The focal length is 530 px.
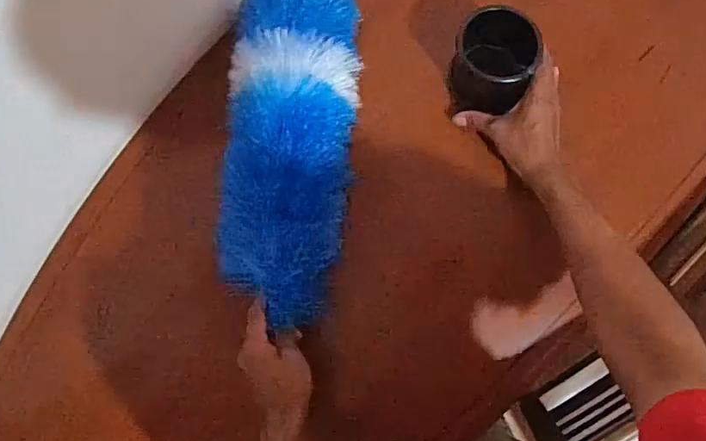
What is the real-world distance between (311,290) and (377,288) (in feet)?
0.26

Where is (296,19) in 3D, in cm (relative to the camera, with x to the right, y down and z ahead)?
(-6.8, -22.5, 56.8)

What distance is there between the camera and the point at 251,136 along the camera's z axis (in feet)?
1.92

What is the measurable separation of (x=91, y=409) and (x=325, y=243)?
1.408ft

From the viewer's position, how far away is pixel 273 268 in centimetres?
57.4

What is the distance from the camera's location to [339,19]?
581 mm

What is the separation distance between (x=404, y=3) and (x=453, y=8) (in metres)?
0.06

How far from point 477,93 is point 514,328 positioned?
0.906 ft

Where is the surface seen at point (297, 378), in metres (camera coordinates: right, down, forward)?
(-0.058, 0.159, 0.526)

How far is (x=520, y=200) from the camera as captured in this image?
23.54 inches

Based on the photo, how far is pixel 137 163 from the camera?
686mm

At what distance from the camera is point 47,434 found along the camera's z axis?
0.68m

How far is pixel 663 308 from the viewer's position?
1.225 feet

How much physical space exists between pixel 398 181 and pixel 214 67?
29.6cm

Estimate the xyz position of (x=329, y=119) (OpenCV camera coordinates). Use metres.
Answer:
(-0.027, -0.112, 0.586)

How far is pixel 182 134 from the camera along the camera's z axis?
677 mm

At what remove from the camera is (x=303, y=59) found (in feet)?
1.89

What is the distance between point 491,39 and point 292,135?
10.01 inches
